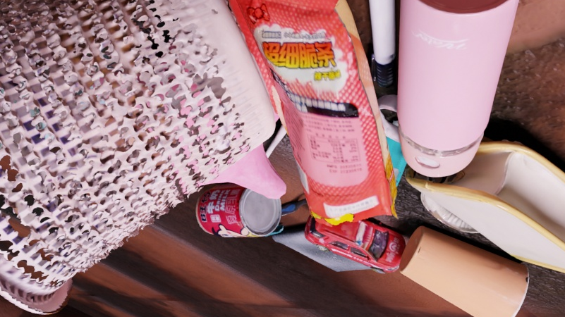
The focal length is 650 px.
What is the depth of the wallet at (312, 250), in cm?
88.9
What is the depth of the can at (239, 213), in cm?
79.4
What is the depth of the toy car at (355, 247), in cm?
75.7
